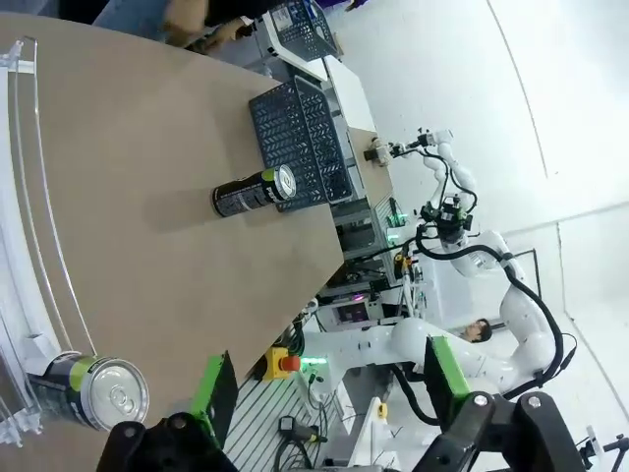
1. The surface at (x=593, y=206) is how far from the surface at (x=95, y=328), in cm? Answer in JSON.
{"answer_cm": 447.8}
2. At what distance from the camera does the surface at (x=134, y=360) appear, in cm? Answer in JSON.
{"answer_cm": 38.0}
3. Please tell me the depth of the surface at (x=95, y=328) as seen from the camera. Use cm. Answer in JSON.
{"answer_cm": 34.1}
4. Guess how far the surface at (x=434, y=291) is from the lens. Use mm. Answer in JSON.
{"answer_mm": 2787}
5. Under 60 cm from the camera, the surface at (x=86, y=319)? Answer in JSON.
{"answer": true}
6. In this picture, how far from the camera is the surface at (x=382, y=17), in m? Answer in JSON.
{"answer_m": 3.674}
